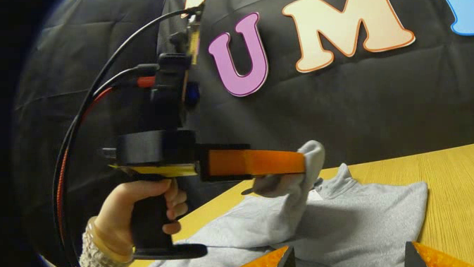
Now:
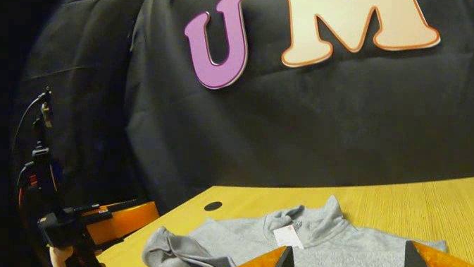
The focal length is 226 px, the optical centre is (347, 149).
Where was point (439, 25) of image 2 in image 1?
[413, 26]
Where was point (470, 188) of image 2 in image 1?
[455, 153]
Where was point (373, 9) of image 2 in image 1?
[360, 21]
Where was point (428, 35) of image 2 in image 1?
[405, 36]
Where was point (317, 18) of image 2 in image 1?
[318, 32]
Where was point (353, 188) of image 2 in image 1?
[362, 164]
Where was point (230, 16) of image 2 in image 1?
[249, 36]
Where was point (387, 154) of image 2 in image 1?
[386, 133]
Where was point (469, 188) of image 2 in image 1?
[454, 153]
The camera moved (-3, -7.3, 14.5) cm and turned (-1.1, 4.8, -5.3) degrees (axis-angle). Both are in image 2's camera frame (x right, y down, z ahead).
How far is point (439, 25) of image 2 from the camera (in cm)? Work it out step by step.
Match in image 1: (413, 26)
Lens distortion: too large to triangulate
Estimated depth ~ 42.5 cm
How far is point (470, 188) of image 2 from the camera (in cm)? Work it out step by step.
Match in image 1: (455, 153)
Lens distortion: too large to triangulate
Estimated depth ~ 44.6 cm
